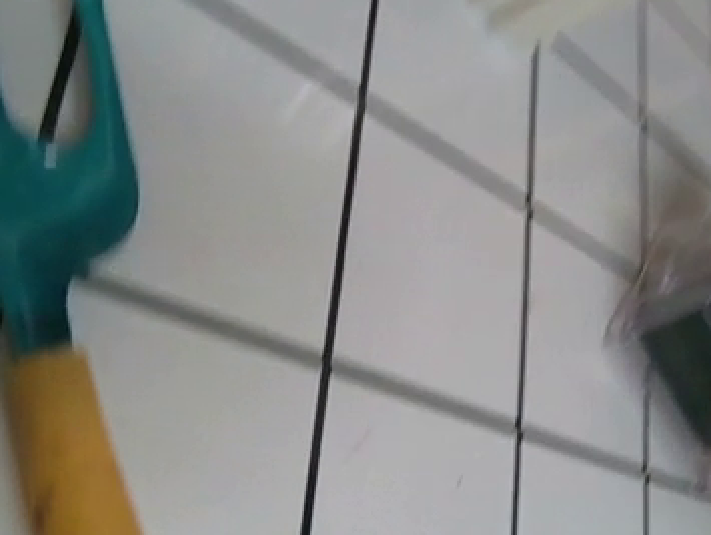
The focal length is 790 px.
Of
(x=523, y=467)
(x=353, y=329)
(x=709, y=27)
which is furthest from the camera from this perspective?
(x=709, y=27)

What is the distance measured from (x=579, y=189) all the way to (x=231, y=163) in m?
0.200

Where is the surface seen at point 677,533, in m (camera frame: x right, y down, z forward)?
(0.160, 0.132, 0.375)

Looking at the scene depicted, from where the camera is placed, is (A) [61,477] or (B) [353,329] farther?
(B) [353,329]

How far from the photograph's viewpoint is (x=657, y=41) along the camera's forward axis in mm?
485

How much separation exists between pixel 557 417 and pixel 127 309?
7.68 inches

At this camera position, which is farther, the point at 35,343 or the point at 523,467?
the point at 523,467

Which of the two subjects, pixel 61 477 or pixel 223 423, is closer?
pixel 61 477

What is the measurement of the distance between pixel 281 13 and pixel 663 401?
10.46 inches

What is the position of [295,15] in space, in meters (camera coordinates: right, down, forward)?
(-0.020, -0.086, 0.280)

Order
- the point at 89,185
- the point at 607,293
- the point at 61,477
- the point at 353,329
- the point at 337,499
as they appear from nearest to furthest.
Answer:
1. the point at 61,477
2. the point at 89,185
3. the point at 337,499
4. the point at 353,329
5. the point at 607,293

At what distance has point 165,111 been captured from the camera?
23.5cm

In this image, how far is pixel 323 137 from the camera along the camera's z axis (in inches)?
10.85

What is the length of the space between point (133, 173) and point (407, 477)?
13.2 centimetres

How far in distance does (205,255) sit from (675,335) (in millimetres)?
238

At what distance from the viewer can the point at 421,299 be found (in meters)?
0.289

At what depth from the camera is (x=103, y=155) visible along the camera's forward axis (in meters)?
0.209

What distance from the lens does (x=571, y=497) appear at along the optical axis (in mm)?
323

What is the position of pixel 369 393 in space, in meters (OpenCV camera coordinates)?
(0.005, 0.042, 0.262)

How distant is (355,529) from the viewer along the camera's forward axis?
0.802 ft

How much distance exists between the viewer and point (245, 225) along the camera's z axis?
0.244m

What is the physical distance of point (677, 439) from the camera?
395mm

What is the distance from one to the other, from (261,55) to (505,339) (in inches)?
5.64
